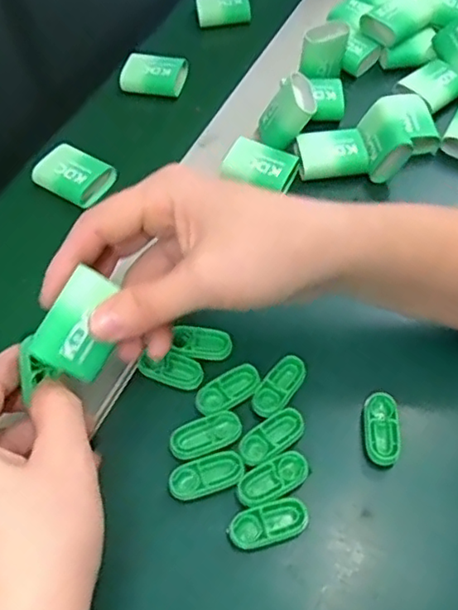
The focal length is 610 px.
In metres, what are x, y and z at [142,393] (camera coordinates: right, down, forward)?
(-0.043, 0.044, 0.303)

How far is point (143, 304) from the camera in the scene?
0.815ft

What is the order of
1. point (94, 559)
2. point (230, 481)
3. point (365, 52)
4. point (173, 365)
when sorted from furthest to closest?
point (365, 52) > point (173, 365) > point (230, 481) > point (94, 559)

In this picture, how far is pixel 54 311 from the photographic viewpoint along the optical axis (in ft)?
0.823

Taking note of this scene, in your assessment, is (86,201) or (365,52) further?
(365,52)

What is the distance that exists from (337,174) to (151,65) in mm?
165

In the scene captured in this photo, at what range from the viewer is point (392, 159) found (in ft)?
1.202

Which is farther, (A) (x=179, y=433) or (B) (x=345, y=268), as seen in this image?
(A) (x=179, y=433)

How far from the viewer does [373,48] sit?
43.2cm

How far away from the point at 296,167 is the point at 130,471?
0.202 metres

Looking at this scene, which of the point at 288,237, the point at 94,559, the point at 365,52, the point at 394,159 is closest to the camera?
the point at 94,559

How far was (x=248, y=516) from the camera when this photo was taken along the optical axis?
268mm

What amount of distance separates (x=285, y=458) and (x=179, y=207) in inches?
4.90

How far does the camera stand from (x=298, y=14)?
1.589 feet

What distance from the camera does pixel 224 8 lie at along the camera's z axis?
47.6 centimetres

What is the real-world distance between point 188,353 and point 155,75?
22.9 cm

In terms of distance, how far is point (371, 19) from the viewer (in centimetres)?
42.5

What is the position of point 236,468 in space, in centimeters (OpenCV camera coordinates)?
(0.3, 7.5, 27.9)

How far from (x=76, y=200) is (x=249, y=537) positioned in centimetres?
22.8

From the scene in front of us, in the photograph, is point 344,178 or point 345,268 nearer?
point 345,268

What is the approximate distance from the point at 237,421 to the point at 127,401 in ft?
0.179

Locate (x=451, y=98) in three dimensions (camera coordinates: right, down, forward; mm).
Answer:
(152, -141, 406)

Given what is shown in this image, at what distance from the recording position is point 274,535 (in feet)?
0.871
